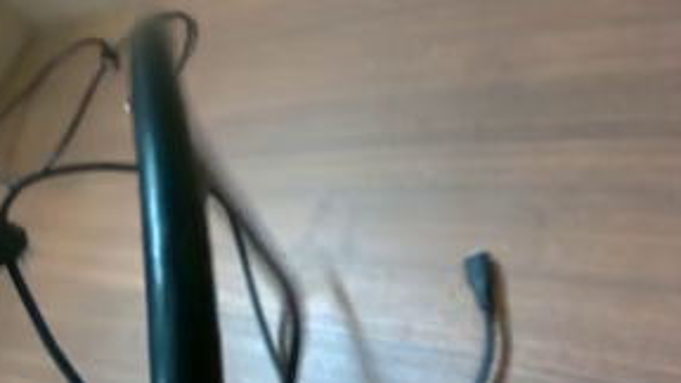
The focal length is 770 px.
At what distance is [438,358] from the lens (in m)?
0.487

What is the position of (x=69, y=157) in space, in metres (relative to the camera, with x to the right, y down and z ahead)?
(-0.300, -0.037, 0.815)

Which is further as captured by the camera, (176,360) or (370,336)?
(370,336)

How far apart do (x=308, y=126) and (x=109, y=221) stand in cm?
22.1

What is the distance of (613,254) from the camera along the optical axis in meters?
0.472

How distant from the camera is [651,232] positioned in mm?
469

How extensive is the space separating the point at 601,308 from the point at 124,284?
0.389 meters

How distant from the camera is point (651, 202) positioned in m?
0.478

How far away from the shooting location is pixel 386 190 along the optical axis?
576mm

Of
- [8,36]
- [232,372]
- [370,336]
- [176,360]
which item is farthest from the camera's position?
[8,36]

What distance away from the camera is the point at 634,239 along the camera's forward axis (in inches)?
18.53

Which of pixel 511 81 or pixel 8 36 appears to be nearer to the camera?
pixel 511 81

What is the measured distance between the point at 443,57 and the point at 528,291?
21.6cm

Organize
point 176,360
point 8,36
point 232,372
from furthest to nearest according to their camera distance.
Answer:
1. point 8,36
2. point 232,372
3. point 176,360

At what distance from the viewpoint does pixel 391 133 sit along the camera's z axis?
1.980ft

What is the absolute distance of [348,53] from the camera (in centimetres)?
67.6

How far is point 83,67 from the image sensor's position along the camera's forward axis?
0.909 meters

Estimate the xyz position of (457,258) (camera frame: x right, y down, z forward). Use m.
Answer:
(0.072, 0.043, 0.517)

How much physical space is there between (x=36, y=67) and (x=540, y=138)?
705 mm

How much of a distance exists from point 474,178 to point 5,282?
1.607 ft

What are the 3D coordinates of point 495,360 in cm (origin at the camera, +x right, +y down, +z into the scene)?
(8.7, 9.7, 47.0)

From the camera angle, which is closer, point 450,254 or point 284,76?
point 450,254

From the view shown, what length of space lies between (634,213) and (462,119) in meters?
0.143
